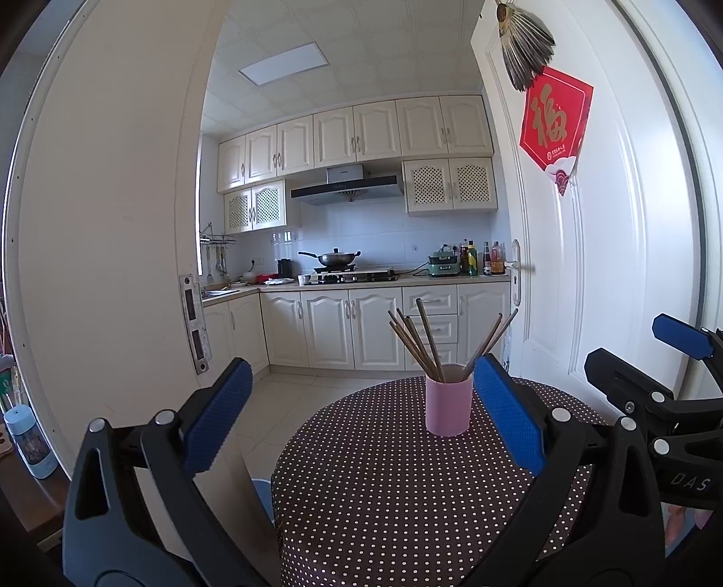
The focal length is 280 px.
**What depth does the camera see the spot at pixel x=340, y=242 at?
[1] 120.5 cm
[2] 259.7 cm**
[2]

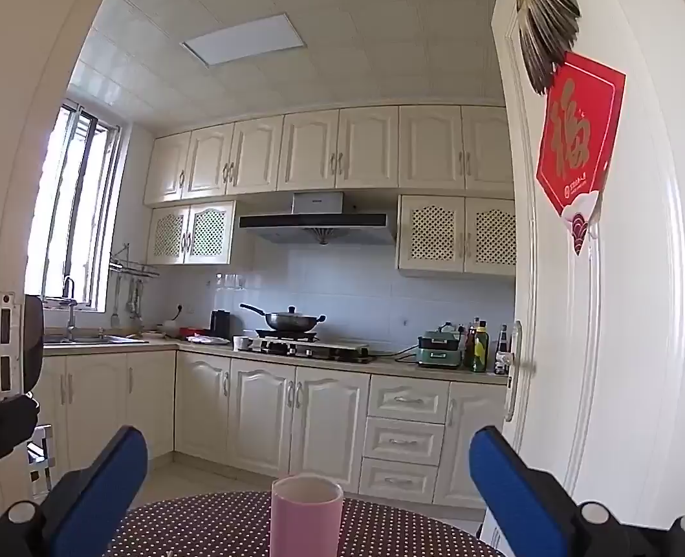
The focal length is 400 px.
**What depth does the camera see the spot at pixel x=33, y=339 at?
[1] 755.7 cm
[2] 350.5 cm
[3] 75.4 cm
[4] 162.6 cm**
[3]

